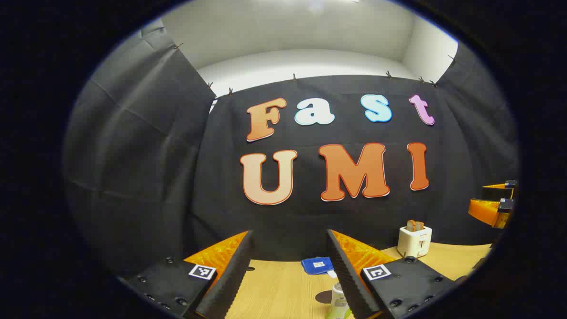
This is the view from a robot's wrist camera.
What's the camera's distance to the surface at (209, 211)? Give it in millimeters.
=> I'd say 698 millimeters.
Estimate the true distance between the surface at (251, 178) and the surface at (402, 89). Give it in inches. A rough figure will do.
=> That's roughly 53 inches.
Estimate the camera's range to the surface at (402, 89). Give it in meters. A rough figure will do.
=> It's about 0.81 meters away.
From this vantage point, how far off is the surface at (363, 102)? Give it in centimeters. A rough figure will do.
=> It's roughly 81 centimeters from the lens.
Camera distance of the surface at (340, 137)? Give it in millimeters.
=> Around 746 millimeters.
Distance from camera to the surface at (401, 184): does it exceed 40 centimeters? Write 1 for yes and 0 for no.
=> 1
